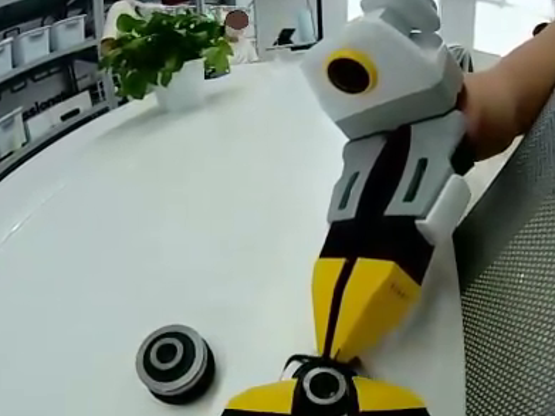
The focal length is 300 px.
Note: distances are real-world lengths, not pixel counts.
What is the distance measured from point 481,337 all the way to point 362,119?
0.162 metres

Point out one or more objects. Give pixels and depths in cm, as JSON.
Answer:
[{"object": "small metal wheel", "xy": [322, 388], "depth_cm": 11.2}]

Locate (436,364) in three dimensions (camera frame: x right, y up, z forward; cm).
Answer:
(8.1, -8.2, 12.7)

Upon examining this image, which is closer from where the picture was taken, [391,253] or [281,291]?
[391,253]

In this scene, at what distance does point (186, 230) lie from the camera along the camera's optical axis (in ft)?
0.854

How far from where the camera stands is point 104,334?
17.1 cm

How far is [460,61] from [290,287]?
96.6 centimetres

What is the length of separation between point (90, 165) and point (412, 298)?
1.925 feet

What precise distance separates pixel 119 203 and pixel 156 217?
84mm

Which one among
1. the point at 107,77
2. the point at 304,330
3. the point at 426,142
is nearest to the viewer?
the point at 426,142

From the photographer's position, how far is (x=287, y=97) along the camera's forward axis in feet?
2.260

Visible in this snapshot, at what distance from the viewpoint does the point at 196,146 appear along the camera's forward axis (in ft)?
1.481

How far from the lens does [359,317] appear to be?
110 mm

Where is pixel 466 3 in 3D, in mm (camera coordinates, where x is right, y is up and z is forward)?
(2803, 3556, 3402)

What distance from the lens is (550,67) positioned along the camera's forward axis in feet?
0.443

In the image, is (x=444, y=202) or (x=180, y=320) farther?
(x=180, y=320)

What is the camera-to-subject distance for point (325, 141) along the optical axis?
40.5cm

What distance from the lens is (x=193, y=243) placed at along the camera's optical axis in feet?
0.797
